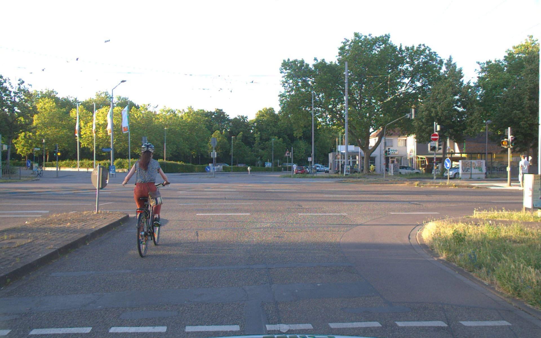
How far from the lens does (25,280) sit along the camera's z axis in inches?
228

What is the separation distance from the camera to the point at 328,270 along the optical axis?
664 centimetres

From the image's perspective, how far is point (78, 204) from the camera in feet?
50.1

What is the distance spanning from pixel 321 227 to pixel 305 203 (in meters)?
5.38

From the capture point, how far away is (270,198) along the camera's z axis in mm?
17962

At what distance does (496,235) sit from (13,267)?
8.54m

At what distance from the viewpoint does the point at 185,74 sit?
92.2 ft

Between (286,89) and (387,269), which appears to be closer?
(387,269)

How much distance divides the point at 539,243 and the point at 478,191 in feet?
47.1

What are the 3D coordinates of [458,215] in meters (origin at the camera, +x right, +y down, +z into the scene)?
(5.47, 1.40, 13.59)

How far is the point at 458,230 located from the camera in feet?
31.8

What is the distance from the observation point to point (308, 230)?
1059 centimetres

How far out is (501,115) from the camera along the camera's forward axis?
5091 centimetres

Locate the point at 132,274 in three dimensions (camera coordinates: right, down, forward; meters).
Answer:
(-1.95, 1.41, 6.22)

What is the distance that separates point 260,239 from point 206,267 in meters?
2.62

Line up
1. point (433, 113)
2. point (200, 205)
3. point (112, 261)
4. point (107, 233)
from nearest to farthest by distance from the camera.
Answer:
point (112, 261) → point (107, 233) → point (200, 205) → point (433, 113)

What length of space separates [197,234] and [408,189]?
15352 mm

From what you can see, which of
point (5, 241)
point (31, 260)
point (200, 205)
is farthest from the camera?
point (200, 205)

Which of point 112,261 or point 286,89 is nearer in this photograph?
point 112,261

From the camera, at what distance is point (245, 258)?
734 cm

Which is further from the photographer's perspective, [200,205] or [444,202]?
[444,202]

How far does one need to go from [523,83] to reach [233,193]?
43.2m

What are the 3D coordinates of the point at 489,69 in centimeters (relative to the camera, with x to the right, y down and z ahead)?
(2922, -1249, 6189)
